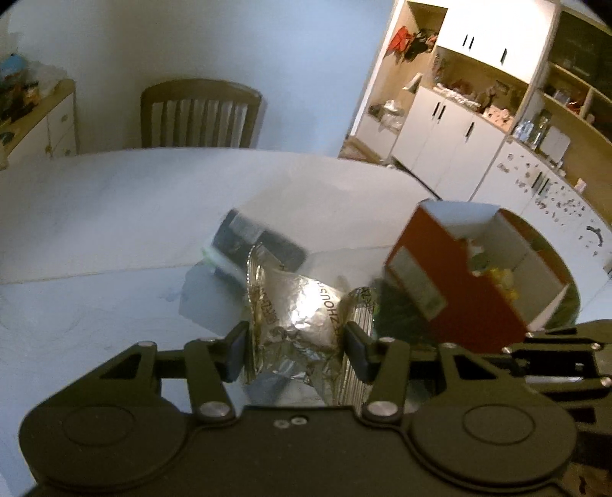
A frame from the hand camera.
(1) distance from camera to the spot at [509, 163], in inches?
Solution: roughly 61.0 inches
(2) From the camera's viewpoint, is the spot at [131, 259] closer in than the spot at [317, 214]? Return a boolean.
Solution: true
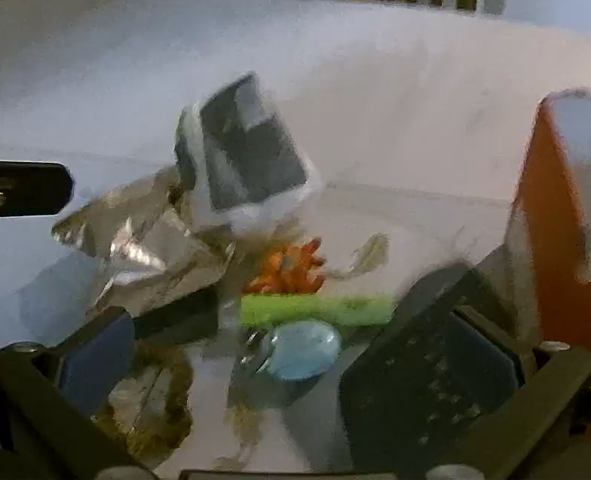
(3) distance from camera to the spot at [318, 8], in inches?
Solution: roughly 22.6 inches
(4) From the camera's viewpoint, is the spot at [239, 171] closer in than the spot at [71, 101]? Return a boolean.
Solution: true
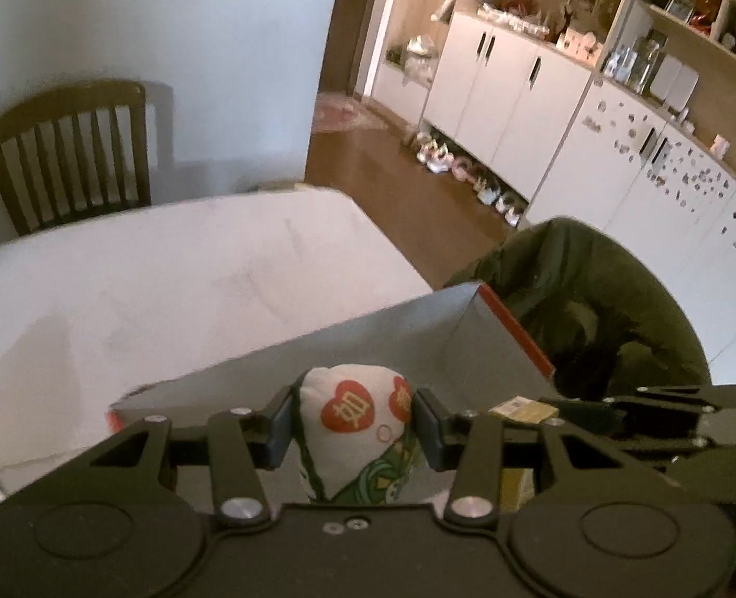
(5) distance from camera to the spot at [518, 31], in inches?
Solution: roughly 63.2 inches
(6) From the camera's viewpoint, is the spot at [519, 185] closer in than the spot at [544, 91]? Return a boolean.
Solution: false
